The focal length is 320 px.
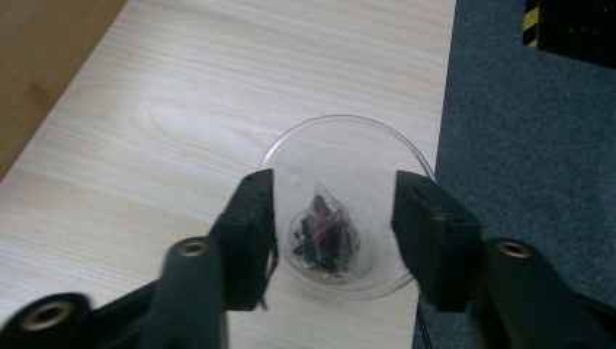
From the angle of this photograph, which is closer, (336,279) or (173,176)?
(336,279)

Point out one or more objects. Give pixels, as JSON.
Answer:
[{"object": "dark tea bag", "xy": [324, 236]}]

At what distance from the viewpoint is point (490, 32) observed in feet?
3.915

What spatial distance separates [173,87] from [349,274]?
186 millimetres

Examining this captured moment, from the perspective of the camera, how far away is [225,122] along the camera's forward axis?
0.231 metres

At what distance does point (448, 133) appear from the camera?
1.018 metres

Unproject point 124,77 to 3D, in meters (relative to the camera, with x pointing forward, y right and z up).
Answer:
(0.241, -0.141, 0.074)

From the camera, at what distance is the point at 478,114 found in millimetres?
1051

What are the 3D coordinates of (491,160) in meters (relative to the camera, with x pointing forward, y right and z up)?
(0.991, 0.581, 0.042)

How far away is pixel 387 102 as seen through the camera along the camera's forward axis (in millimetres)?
246

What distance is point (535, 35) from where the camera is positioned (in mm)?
1172

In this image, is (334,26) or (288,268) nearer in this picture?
(288,268)

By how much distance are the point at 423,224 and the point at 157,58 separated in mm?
248

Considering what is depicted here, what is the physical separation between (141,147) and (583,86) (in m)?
1.456

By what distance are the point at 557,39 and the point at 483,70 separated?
13.09 inches

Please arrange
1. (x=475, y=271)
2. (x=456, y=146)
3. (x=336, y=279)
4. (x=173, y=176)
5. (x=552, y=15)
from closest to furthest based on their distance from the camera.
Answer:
1. (x=475, y=271)
2. (x=336, y=279)
3. (x=173, y=176)
4. (x=456, y=146)
5. (x=552, y=15)

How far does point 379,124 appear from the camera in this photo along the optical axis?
0.774 ft

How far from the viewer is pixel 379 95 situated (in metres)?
0.249
